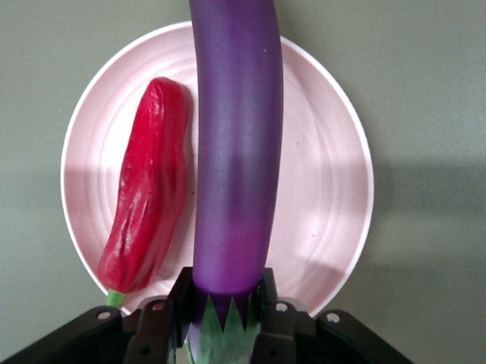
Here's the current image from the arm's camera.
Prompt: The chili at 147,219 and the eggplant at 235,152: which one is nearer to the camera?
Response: That would be the eggplant.

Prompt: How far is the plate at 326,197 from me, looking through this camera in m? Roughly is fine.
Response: The camera is 0.18 m from the plate at 326,197.

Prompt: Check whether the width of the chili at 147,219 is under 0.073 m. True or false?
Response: True

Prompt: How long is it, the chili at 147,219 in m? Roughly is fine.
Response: close to 0.13 m

